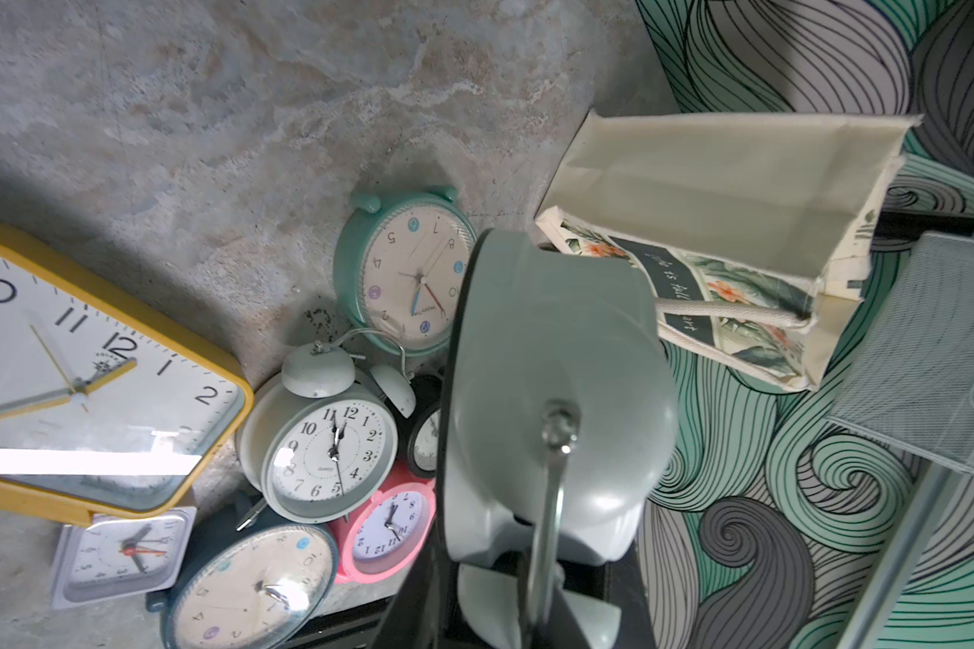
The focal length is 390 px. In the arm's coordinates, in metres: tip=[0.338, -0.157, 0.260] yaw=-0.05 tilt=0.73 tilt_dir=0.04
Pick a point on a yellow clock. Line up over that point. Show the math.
Yellow clock: at (90, 402)
Spot straight below the gripper: (237, 308)
Error right in the image ~ -0.082 m
Error up in the image ~ -0.024 m
Image right, in the arm's axes = (cos(yaw), sin(yaw)) = (cos(-0.05), sin(-0.05)) = (0.999, -0.050)
Image up, in the arm's axes = (-sin(yaw), cos(yaw)) = (0.050, 0.999)
Move = error right * image right + error up * image up = -0.082 * (0.999, -0.050) + (-0.024) * (0.050, 0.999) = (-0.083, -0.020) m
Target = tip + move = (0.338, -0.157) + (-0.083, -0.020) = (0.255, -0.177) m
Length of the move = sqrt((-0.083)**2 + (-0.020)**2) = 0.085 m
Lined up to begin with (within 0.02 m)? 0.085 >= 0.02, so no
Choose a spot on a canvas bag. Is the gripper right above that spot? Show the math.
Canvas bag: at (735, 204)
Spot straight below the gripper: (237, 308)
Error right in the image ~ 0.330 m
Error up in the image ~ 0.058 m
Image right, in the arm's axes = (cos(yaw), sin(yaw)) = (cos(-0.05), sin(-0.05)) = (0.999, -0.050)
Image up, in the arm's axes = (-sin(yaw), cos(yaw)) = (0.050, 0.999)
Move = error right * image right + error up * image up = 0.330 * (0.999, -0.050) + 0.058 * (0.050, 0.999) = (0.333, 0.041) m
Target = tip + move = (0.338, -0.157) + (0.333, 0.041) = (0.671, -0.116) m
Length of the move = sqrt(0.333**2 + 0.041**2) = 0.336 m
Lined up (within 0.02 m)? 0.336 >= 0.02, so no
